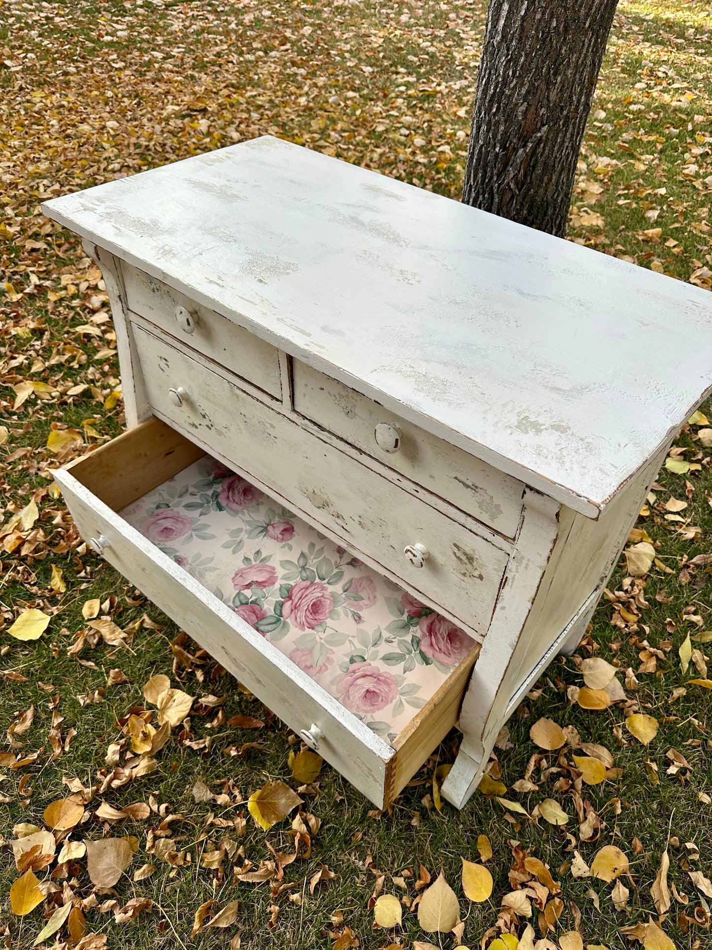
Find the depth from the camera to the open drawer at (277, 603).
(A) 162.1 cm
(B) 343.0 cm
A
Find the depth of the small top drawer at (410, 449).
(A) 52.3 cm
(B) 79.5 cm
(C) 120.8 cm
C
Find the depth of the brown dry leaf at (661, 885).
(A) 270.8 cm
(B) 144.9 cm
B
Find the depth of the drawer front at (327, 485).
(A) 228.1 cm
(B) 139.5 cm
B
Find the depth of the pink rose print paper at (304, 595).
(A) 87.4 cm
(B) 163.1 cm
B
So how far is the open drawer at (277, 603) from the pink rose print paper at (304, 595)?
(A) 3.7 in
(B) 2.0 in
B
